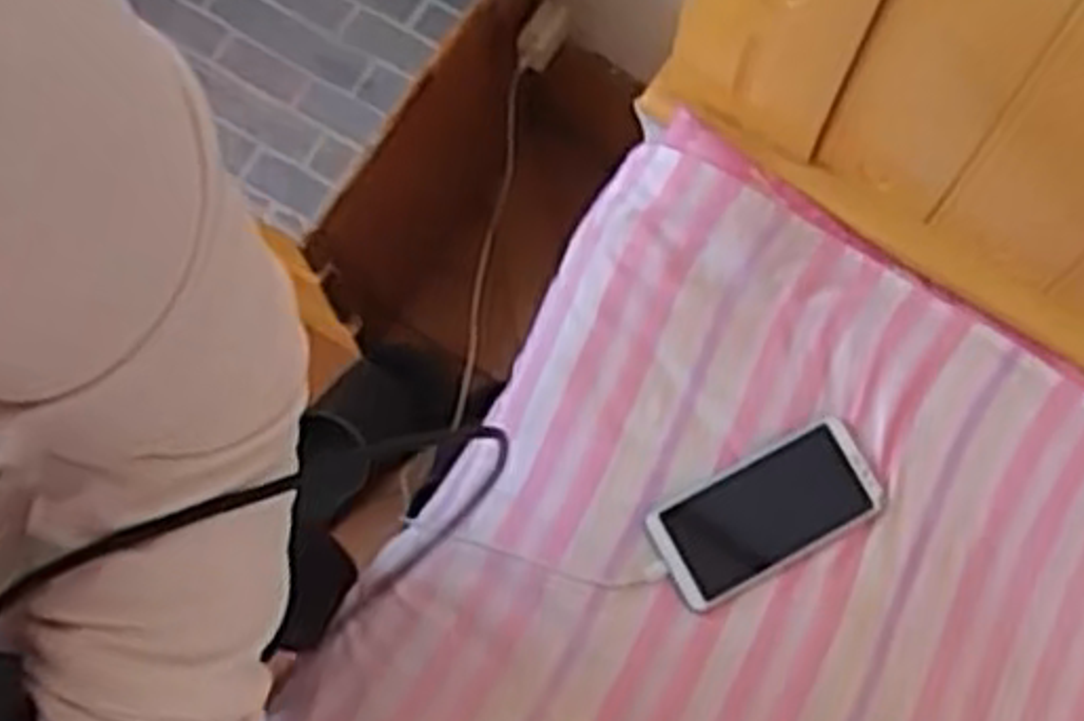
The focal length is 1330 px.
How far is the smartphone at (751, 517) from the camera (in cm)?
90.4
